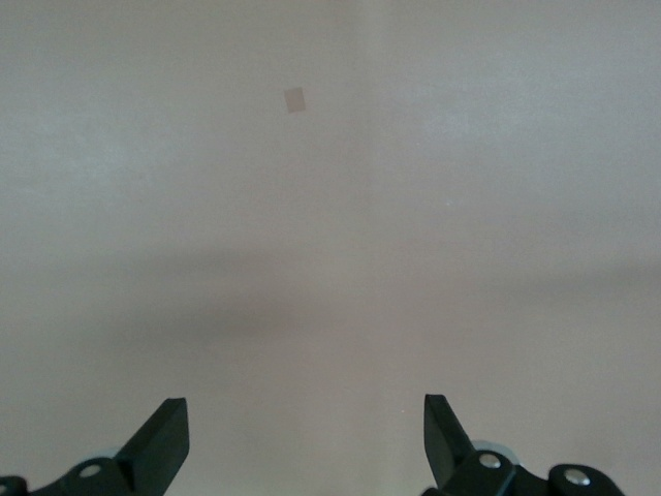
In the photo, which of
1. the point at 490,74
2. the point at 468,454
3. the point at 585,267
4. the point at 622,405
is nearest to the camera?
the point at 468,454

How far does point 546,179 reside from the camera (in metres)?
0.530

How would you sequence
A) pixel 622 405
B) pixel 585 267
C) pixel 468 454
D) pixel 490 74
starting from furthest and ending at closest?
1. pixel 622 405
2. pixel 585 267
3. pixel 490 74
4. pixel 468 454

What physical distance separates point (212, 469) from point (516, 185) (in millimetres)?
627

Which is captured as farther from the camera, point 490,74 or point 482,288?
point 482,288

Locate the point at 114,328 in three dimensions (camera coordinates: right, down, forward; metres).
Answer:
(-0.324, 0.112, 0.587)

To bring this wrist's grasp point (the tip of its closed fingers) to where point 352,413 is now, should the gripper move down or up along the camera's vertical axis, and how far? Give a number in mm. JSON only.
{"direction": "down", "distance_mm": 184}

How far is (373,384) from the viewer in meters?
0.598

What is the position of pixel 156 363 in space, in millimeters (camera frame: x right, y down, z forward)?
(-266, 166, 598)

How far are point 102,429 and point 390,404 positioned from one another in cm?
45.2

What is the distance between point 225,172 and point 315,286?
0.655ft

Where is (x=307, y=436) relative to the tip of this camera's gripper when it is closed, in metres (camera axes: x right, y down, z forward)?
(-0.031, 0.223, 0.454)

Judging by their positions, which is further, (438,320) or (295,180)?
(438,320)

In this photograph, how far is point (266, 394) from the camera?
0.604 meters

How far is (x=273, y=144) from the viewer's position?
0.530 meters

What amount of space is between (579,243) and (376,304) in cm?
29.2

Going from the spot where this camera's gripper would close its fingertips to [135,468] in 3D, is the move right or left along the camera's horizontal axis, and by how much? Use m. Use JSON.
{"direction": "left", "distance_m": 0.046}

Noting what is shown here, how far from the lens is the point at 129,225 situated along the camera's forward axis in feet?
1.823

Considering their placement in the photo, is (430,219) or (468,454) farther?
(430,219)

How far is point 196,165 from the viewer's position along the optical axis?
537 millimetres

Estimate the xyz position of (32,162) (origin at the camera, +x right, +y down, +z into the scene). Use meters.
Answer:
(-0.410, -0.122, 0.540)

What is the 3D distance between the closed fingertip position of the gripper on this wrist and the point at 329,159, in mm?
412

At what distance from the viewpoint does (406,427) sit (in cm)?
61.1

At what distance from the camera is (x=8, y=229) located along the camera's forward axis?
0.559 metres

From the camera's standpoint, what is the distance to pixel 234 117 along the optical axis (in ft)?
1.718

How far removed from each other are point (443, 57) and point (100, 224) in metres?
0.512

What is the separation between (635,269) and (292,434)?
55.2cm
